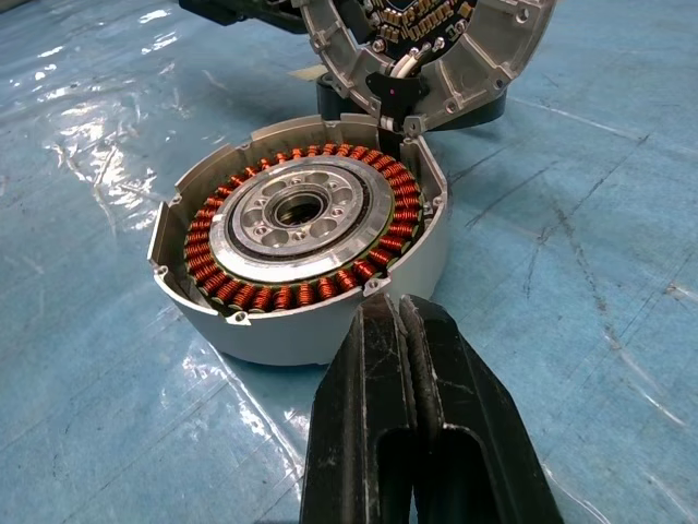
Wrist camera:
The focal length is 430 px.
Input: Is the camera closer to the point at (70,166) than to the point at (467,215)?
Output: no
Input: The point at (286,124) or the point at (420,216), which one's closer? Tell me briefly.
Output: The point at (420,216), by the look of it.
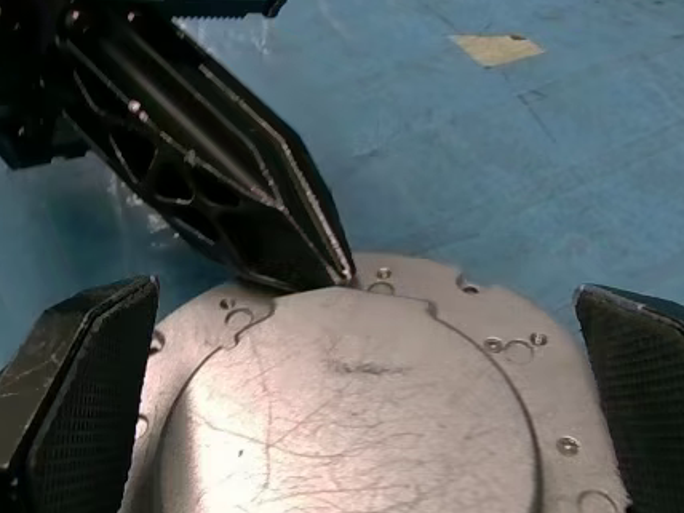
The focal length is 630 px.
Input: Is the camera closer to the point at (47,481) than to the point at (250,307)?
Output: yes
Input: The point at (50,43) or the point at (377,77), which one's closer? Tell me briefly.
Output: The point at (50,43), by the look of it.
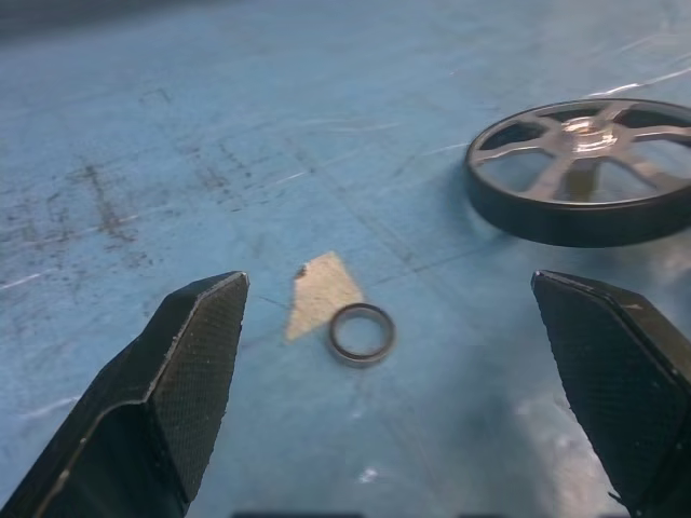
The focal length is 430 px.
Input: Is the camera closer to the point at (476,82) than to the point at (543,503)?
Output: no
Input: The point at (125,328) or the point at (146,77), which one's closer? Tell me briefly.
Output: The point at (125,328), by the look of it.
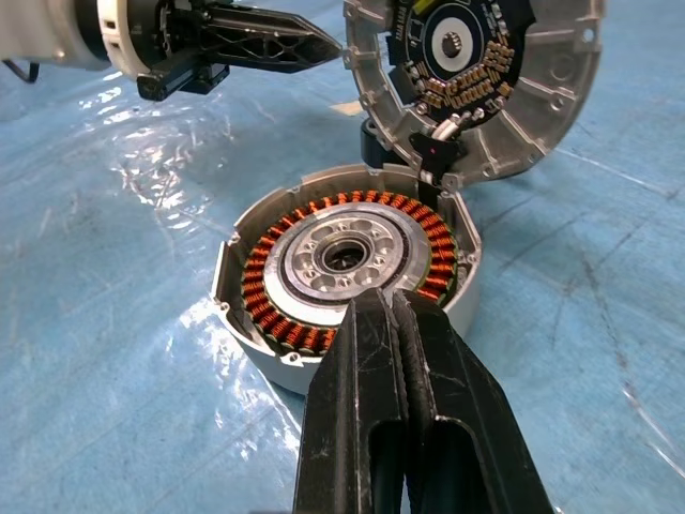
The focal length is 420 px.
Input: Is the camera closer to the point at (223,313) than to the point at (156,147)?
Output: yes
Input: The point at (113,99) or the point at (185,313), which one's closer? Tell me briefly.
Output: The point at (185,313), by the look of it.
